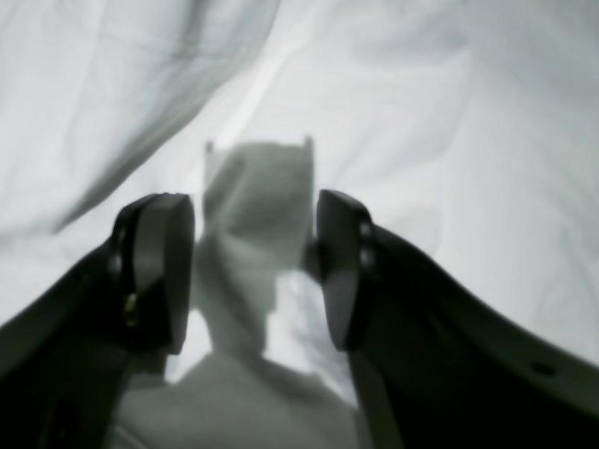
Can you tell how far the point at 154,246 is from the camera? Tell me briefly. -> About 8.1 centimetres.
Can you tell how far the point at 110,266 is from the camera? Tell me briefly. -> About 7.8 centimetres.
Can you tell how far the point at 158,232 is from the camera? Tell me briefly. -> About 8.3 centimetres.
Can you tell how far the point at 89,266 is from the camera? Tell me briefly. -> About 8.0 centimetres.
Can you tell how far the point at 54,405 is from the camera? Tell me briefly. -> About 5.9 centimetres.
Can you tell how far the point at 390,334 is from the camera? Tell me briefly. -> About 8.3 centimetres.
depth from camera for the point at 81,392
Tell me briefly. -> 6.7 centimetres, roughly.
